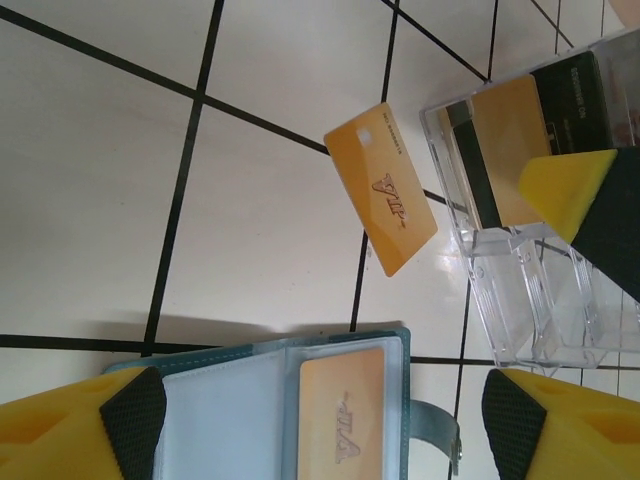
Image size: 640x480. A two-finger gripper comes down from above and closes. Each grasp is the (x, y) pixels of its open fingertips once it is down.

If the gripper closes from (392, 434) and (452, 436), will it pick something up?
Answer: Yes

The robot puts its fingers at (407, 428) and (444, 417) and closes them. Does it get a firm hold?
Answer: Yes

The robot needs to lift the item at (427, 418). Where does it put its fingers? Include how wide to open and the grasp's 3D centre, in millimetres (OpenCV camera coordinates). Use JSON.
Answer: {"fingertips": [[417, 388], [429, 462]], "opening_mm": 45, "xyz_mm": [58, 101, 215]}

